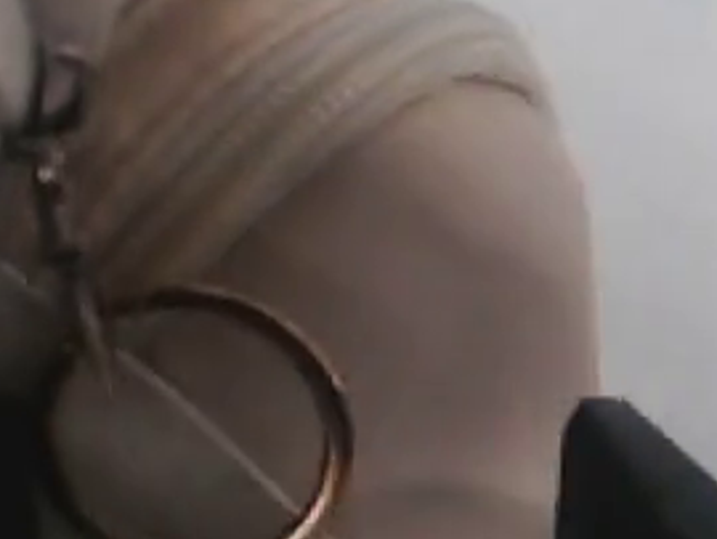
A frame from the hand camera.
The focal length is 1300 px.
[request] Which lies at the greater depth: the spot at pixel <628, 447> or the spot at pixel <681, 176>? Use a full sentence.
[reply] Comparing how far the spot at pixel <628, 447> and the spot at pixel <681, 176> are from the camera, the farther is the spot at pixel <681, 176>.
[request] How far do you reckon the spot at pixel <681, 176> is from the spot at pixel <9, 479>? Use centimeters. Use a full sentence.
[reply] In the real scene, the spot at pixel <681, 176> and the spot at pixel <9, 479> are separated by 18.4cm, point to point.
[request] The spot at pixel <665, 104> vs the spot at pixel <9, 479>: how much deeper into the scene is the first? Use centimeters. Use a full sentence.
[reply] The difference in camera distance, the spot at pixel <665, 104> minus the spot at pixel <9, 479>, is 16.2cm.
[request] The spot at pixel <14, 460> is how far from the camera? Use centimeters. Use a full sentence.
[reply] From where the picture was taken, the spot at pixel <14, 460> is about 10.9cm away.
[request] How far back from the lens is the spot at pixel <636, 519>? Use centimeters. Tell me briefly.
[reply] The camera depth at the spot at pixel <636, 519> is 10.0cm.
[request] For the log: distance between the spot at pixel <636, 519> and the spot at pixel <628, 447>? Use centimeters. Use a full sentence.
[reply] The real-world distance between the spot at pixel <636, 519> and the spot at pixel <628, 447> is approximately 0.9cm.
